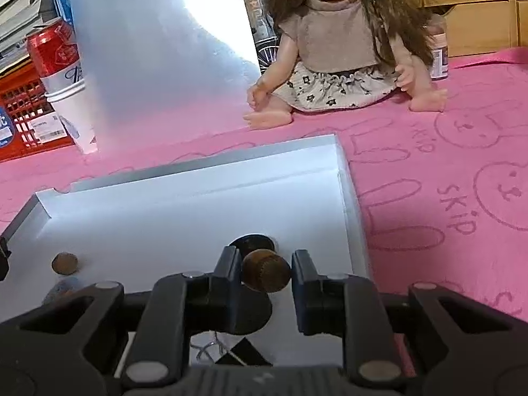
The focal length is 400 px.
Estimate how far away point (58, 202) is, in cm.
36.2
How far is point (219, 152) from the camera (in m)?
0.418
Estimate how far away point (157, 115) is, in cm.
47.1
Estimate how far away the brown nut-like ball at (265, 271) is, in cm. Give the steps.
True size ≈ 1.5 cm
Opposite edges: (263, 292), (269, 250)
Size in pixels = √((269 − 263)² + (292 − 250)²) = 42 px
Distance from the camera = focal length × true size ÷ size in pixels = 400 × 1.5 ÷ 42 = 14.3 cm
